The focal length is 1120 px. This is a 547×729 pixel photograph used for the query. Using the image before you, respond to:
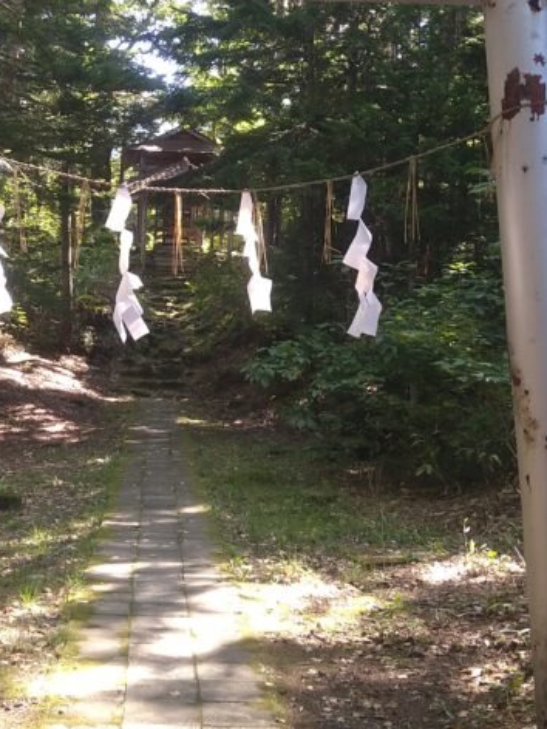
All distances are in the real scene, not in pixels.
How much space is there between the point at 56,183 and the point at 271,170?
21.0 feet

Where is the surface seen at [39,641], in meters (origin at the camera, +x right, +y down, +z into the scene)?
(-1.37, 1.61, 6.64)

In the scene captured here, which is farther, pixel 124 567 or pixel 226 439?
pixel 226 439

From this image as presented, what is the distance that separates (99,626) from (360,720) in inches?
80.3

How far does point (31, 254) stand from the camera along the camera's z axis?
21.7 m

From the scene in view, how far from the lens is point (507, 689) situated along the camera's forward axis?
585cm

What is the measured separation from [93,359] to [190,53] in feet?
32.2

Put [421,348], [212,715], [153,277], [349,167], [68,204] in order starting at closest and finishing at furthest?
[212,715] < [421,348] < [349,167] < [68,204] < [153,277]

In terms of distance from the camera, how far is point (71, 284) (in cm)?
2306

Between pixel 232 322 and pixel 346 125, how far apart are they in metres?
9.07

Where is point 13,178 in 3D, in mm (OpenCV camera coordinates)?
(-3849, -2747, 16103)

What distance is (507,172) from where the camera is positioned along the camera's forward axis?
4.73 meters

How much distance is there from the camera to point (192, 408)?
20.2 metres

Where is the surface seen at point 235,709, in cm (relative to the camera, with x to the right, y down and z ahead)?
(-19, 167, 563)

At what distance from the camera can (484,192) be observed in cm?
1167

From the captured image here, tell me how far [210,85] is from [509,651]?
1363cm

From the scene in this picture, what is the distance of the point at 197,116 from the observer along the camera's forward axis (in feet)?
64.6

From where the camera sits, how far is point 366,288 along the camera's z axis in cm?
645

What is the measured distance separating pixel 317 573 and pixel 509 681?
2.95 m

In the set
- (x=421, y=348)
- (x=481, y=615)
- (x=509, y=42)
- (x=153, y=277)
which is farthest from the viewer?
(x=153, y=277)

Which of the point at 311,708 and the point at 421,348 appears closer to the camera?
the point at 311,708

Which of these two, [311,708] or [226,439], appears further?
[226,439]

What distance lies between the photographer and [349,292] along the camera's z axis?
15988mm
